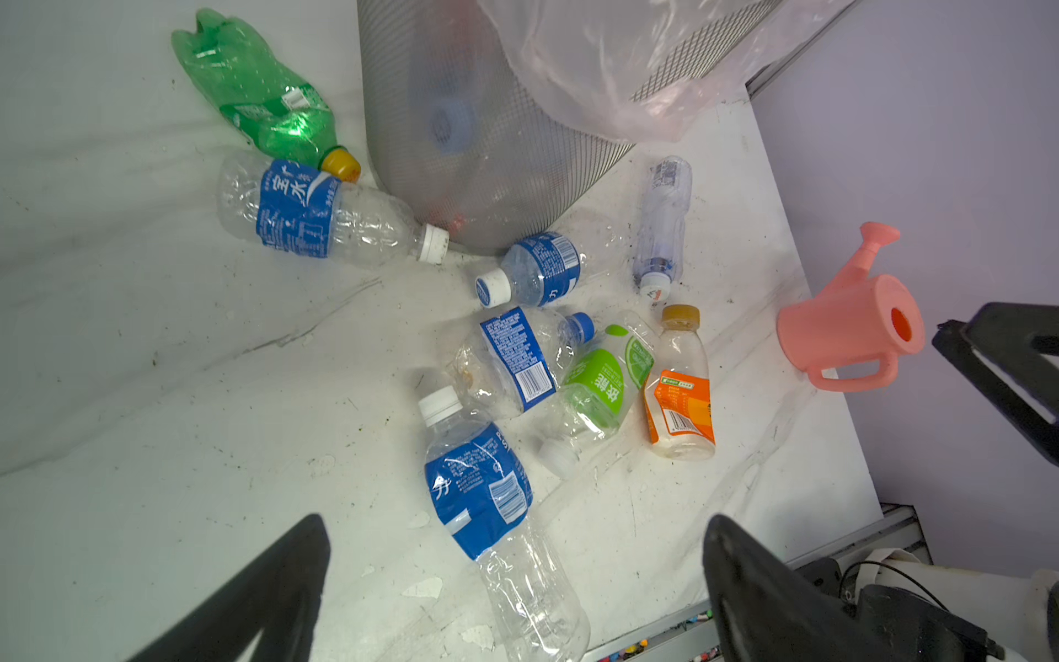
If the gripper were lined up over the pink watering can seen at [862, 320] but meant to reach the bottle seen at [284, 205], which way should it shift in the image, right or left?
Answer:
left
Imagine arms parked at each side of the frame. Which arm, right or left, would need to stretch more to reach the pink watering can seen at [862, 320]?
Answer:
left
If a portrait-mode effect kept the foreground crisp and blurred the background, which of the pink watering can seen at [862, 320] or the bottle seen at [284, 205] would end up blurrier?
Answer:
the pink watering can
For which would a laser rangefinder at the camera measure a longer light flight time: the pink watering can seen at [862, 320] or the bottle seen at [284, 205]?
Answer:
the pink watering can
